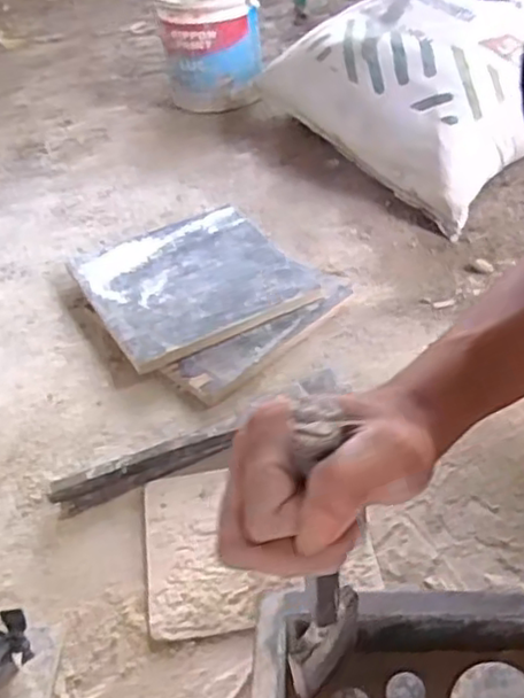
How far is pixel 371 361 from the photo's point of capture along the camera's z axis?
85.2 centimetres

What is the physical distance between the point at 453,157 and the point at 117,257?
460 mm

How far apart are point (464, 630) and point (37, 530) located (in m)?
0.418

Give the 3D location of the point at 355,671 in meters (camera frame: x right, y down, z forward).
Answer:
(0.069, 0.233, 0.537)

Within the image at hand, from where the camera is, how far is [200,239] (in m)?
1.012

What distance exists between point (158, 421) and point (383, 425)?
0.536 m

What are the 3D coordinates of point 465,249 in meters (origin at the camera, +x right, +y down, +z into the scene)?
(0.277, -0.136, 0.986)

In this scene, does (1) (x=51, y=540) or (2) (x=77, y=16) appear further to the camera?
(2) (x=77, y=16)

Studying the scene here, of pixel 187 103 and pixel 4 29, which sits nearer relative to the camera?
pixel 187 103

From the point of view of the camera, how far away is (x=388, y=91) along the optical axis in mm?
1014

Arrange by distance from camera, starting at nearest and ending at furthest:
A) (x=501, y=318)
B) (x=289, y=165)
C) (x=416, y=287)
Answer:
(x=501, y=318) < (x=416, y=287) < (x=289, y=165)

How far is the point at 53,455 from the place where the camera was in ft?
2.584

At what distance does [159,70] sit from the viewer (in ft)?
4.892

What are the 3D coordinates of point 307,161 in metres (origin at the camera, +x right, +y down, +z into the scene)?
(0.073, -0.296, 1.157)

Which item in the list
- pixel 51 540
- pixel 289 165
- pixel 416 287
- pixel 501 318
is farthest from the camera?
pixel 289 165

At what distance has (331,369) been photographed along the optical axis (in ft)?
2.764

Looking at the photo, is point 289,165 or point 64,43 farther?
point 64,43

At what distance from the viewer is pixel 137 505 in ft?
2.414

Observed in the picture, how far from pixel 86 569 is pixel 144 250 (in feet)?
1.468

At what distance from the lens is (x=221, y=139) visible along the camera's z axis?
4.160 feet

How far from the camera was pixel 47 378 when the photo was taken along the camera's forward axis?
33.89 inches

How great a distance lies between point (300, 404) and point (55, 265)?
0.808m

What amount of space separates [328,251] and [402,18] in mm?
355
